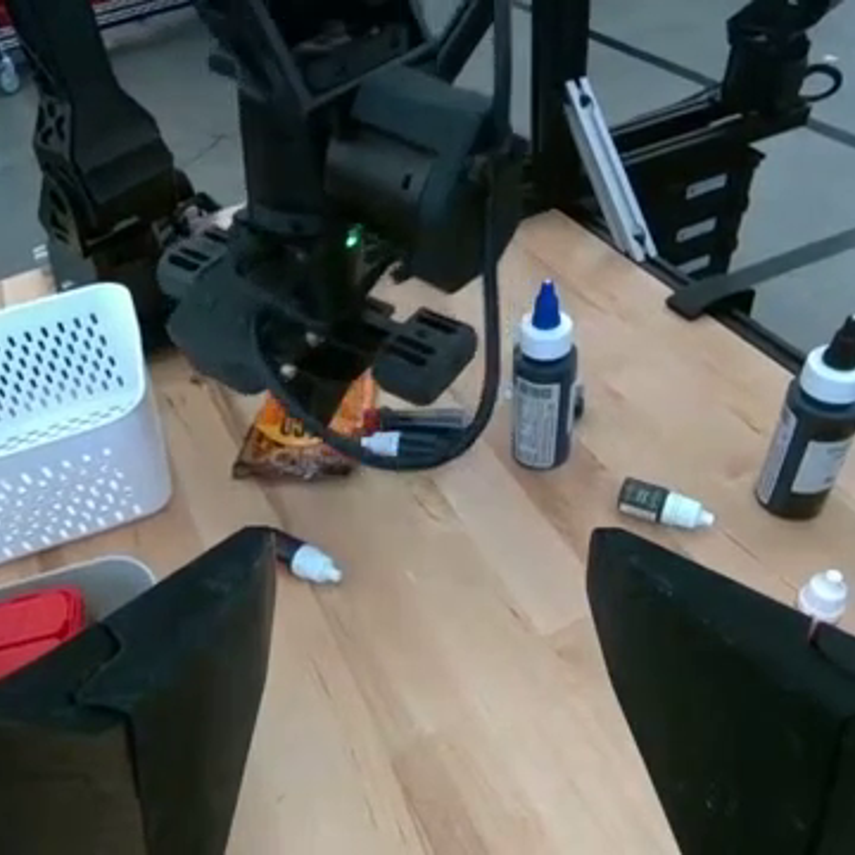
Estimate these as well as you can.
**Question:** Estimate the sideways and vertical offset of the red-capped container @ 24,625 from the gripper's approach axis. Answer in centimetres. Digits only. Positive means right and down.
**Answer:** [-15.1, 12.5]

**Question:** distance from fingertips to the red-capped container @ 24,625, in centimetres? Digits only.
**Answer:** 26.1

